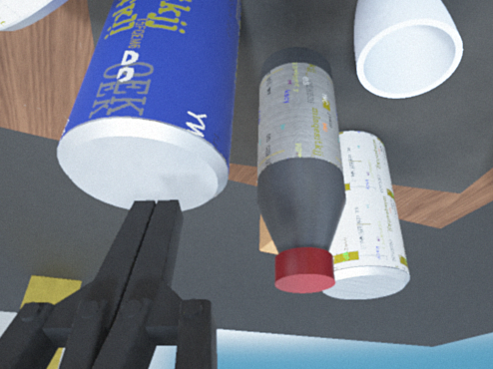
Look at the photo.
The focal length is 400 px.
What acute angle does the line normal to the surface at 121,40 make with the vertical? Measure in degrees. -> ~90 deg
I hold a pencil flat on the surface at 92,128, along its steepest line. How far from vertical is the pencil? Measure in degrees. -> ~44 deg
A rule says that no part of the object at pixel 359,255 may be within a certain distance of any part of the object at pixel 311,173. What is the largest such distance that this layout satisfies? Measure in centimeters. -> ~4.4 cm
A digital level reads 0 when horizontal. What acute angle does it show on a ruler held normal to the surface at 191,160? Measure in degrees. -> ~90 deg
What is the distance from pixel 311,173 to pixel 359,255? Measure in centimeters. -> ~9.1 cm
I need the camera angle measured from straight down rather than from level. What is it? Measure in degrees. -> ~59 deg
